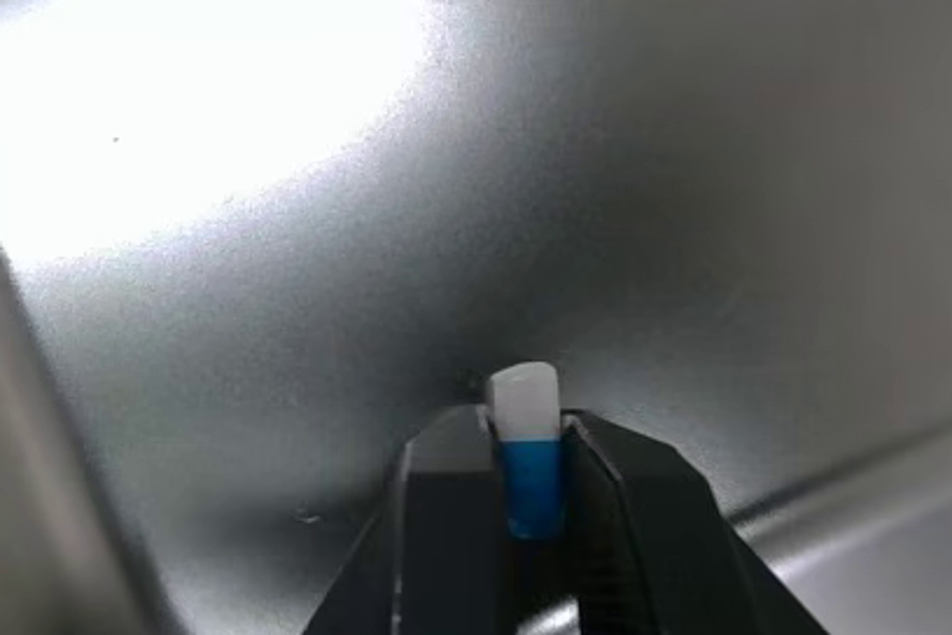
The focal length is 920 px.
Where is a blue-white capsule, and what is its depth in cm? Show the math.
Location: (526, 437)
Endpoints: (518, 364), (547, 537)
Apparent size = sqrt((547 - 518)**2 + (537 - 364)**2) = 175 px
True size ~ 2.0 cm
Distance = focal length * true size / apparent size = 920 * 2.0 / 175 = 10.5 cm
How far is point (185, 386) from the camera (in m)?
0.104
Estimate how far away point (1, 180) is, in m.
0.105
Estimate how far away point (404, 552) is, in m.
0.071
